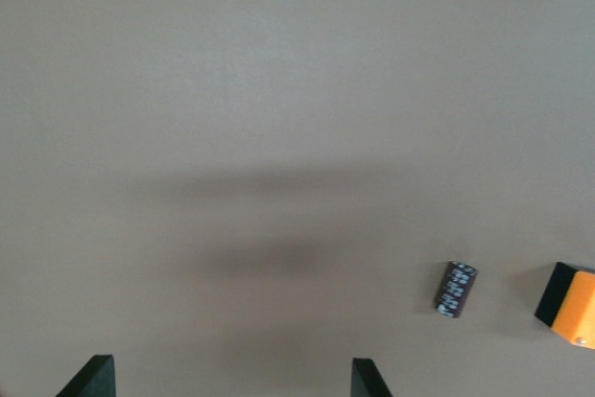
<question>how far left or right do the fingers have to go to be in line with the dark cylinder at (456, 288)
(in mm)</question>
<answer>238 to the right</answer>
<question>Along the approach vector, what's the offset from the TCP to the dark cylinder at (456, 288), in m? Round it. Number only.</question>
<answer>0.30</answer>
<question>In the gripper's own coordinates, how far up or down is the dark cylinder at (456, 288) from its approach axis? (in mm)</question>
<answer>54 down</answer>
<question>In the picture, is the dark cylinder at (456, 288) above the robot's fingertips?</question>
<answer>yes</answer>
